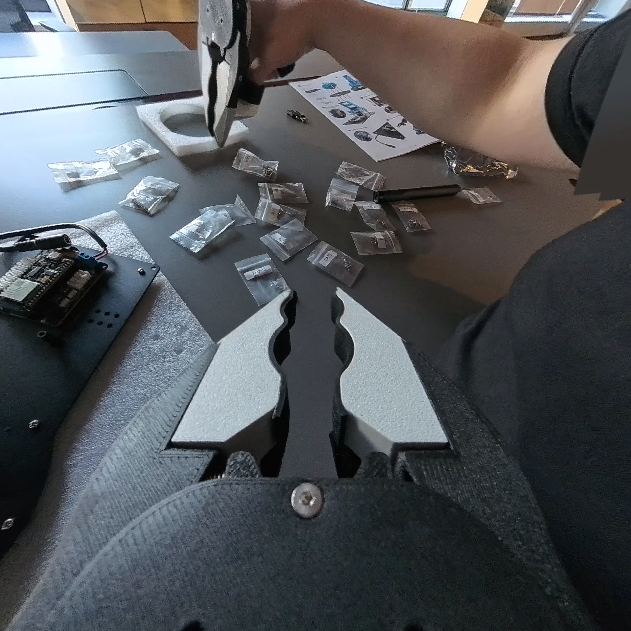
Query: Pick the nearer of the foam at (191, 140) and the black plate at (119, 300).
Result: the black plate
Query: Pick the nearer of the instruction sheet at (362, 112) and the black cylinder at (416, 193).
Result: the black cylinder
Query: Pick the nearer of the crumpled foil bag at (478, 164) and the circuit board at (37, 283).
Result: the circuit board
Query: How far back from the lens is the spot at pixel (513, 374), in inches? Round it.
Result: It's 7 inches away.
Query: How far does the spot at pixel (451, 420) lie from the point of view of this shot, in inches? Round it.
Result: Somewhere near 3 inches.
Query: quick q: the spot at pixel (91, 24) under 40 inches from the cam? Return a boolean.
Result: false
